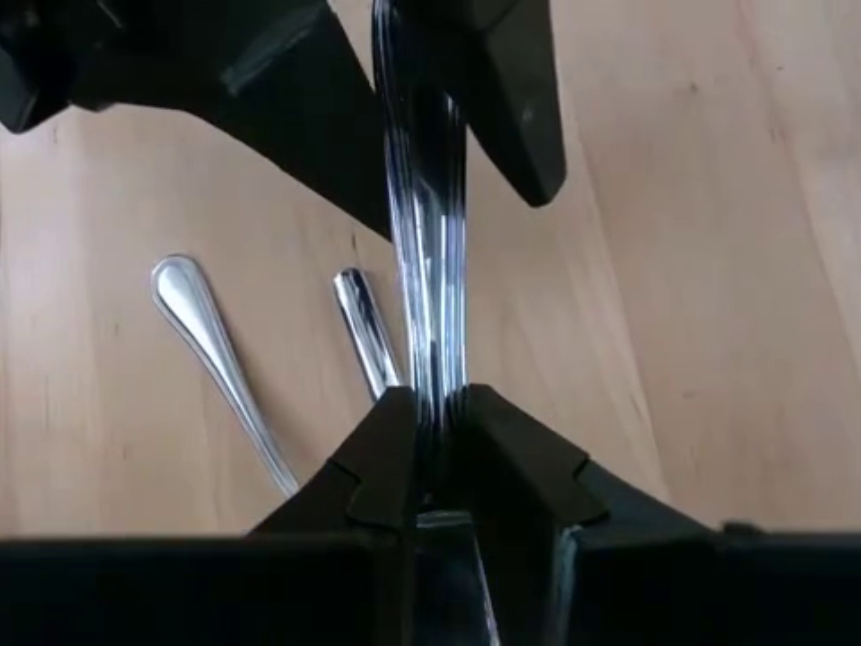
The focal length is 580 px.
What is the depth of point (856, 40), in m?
0.146
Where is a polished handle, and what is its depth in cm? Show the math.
Position in the image: (182, 295)
Opposite edges: (164, 258), (278, 486)
Size in the image = sqrt((278 - 164)^2 + (486 - 258)^2) = 255 px
True size ≈ 9.4 cm
Distance from the camera = focal length * true size / size in the image = 580 * 9.4 / 255 = 21.4 cm
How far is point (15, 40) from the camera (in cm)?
12.3
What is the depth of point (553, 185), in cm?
11.2
